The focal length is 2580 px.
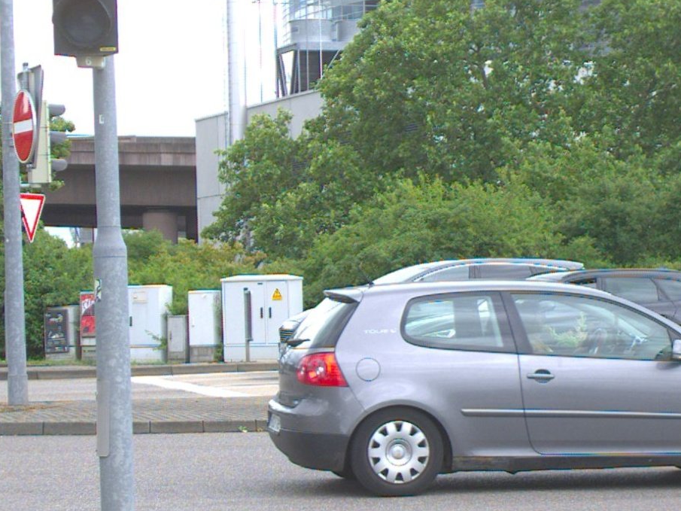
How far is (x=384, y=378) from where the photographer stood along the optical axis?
17.2 metres

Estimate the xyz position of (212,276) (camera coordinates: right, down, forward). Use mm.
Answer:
(-2680, 439, 53980)

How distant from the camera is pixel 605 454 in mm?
17467

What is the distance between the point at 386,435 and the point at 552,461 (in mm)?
1143

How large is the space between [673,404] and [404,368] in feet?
6.03

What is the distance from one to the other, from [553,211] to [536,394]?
36216 mm

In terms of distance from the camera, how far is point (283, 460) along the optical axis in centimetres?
1723

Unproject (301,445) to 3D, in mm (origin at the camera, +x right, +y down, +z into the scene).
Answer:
(-264, 1274, 17334)

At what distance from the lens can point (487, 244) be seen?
52.1m

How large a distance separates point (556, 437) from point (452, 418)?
28.6 inches

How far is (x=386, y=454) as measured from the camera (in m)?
17.2

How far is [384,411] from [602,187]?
1496 inches

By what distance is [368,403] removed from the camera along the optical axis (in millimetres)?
17218

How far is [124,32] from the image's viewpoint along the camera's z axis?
11.8 metres

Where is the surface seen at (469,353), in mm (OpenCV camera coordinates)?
(871, 655, 17386)

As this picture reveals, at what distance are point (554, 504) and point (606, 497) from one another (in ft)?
1.95

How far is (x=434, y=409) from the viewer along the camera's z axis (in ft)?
56.6

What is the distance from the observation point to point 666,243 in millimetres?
54647
